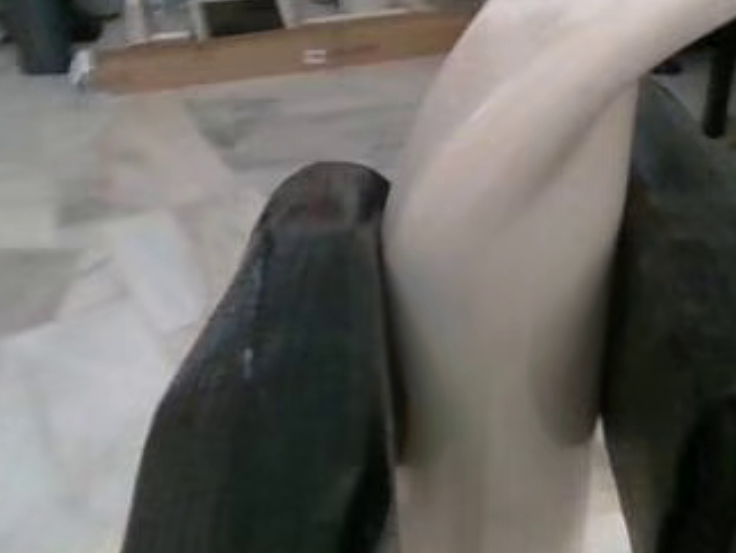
> camera-to-spot at pixel (x=53, y=499) minus camera-to-spot at pixel (x=627, y=315) (cm)?
Approximately 98.5 centimetres.
> I'd like to know the distance between the spot at pixel (x=495, y=171) and the spot at pixel (x=502, y=381). Report lengths in cm.
Approximately 2.0 centimetres.
> How far is the spot at pixel (x=53, y=499) from the spot at pixel (x=627, y=315) (cm)?
Approximately 108.1 centimetres.
> Looking at this photo, what's the depth of the spot at pixel (x=452, y=164) (cm)?
Approximately 6.7 centimetres.
> Work out how far the spot at pixel (x=502, y=381) is from the camera's viewpoint. Report lengths in cm.
Approximately 7.7 centimetres.
> Depth reading at the spot at pixel (x=468, y=281) (cm)?
Approximately 7.0 centimetres.
> what is distance of the spot at pixel (x=477, y=301) to the camera
Report lengths in cm.
Approximately 7.1 centimetres.
